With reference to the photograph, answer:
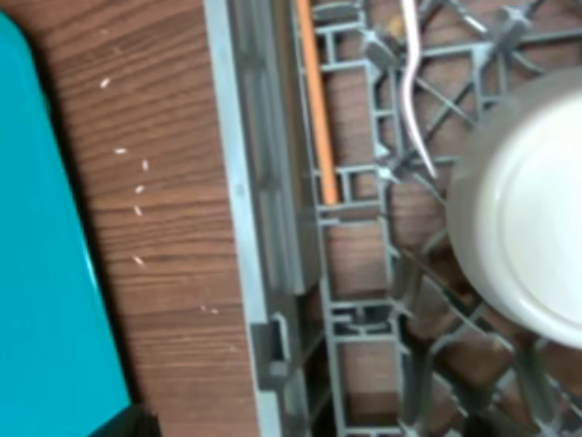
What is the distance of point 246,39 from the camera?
25.5 centimetres

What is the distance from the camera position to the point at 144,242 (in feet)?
1.200

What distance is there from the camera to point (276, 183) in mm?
271

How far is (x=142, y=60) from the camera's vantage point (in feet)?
1.150

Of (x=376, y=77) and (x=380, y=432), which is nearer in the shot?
(x=376, y=77)

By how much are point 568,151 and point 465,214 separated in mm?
45

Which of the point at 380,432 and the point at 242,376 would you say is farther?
the point at 242,376

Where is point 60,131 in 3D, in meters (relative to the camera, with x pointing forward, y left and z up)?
(0.371, 0.140, 0.053)

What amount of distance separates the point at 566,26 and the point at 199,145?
0.202 meters

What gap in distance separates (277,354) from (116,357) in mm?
146

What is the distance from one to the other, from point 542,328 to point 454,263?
9.4cm

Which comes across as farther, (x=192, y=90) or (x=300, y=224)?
(x=192, y=90)

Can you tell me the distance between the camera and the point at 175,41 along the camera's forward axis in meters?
0.343

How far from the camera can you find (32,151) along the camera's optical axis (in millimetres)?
374

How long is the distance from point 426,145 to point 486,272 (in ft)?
0.338

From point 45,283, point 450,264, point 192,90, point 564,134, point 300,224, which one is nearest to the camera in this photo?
point 564,134

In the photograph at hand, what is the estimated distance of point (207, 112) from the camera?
0.344 metres

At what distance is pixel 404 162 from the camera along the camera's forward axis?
1.002ft

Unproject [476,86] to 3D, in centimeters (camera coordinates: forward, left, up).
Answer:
(29.7, -9.3, 6.6)

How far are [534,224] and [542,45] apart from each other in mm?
119

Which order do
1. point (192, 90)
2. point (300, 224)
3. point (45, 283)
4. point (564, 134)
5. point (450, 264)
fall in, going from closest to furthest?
point (564, 134) → point (300, 224) → point (450, 264) → point (192, 90) → point (45, 283)

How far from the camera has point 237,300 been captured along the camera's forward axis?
35.5cm

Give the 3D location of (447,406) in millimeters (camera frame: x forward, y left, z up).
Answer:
(323, -85, -101)
